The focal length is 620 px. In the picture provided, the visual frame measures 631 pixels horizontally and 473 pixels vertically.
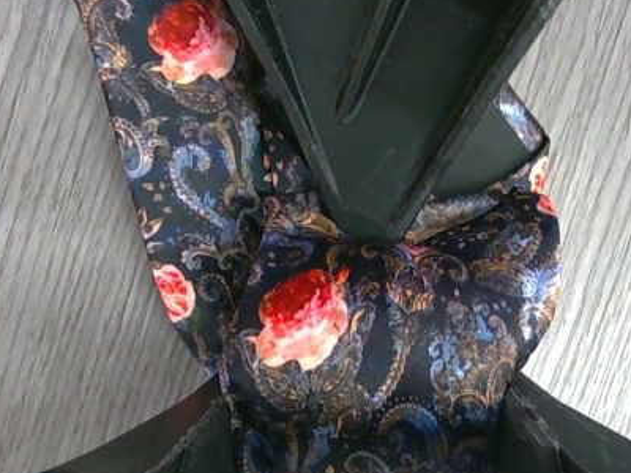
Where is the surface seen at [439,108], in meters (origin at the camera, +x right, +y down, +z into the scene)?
(0.022, -0.023, 0.112)

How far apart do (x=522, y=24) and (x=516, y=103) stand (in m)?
0.044

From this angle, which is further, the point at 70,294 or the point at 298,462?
the point at 70,294

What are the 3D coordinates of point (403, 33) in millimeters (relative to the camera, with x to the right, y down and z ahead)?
(15, -34, 107)

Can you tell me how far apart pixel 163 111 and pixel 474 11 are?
0.070 meters

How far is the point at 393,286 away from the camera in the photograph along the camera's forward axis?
0.116 meters

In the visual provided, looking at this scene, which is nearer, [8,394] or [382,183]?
[382,183]

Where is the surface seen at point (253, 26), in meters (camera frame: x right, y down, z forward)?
(-0.011, -0.038, 0.116)

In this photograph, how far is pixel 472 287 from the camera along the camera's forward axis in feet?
0.381

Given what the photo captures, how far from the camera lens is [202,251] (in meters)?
0.140

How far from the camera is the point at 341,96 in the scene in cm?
11.8

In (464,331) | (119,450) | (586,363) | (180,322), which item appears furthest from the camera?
(586,363)

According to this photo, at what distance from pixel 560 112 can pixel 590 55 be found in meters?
0.018

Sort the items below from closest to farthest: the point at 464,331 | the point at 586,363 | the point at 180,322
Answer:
the point at 464,331 → the point at 180,322 → the point at 586,363

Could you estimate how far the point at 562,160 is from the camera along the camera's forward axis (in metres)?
0.162

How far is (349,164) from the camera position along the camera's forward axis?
0.125 metres

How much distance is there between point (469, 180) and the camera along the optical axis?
0.426ft

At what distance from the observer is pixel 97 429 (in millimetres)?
151

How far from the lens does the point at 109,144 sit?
152 millimetres

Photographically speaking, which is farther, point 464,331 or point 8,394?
point 8,394

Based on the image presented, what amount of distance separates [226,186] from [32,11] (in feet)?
0.197

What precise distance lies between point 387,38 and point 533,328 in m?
0.060

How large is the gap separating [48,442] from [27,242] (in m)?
0.047
